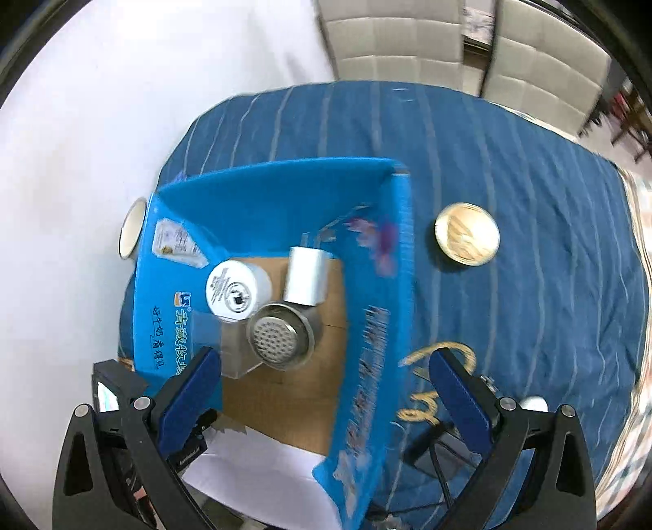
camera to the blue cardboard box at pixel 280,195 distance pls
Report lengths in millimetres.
213 millimetres

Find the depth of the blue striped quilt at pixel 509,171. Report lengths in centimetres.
23.1 centimetres

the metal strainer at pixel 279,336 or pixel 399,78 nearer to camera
The metal strainer at pixel 279,336

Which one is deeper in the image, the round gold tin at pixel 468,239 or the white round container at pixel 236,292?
The white round container

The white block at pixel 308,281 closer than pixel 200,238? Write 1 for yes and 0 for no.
1

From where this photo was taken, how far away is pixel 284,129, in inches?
12.3 inches

